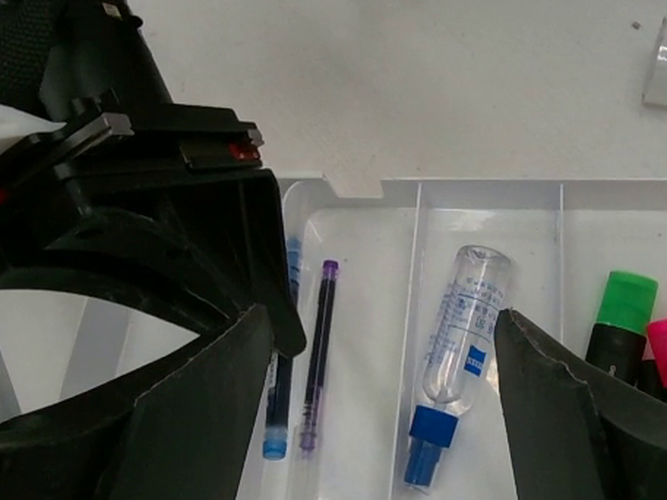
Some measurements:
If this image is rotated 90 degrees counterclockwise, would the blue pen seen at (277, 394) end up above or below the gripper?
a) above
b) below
b)
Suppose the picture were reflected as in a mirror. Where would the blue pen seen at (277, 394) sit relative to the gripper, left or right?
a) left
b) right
b)
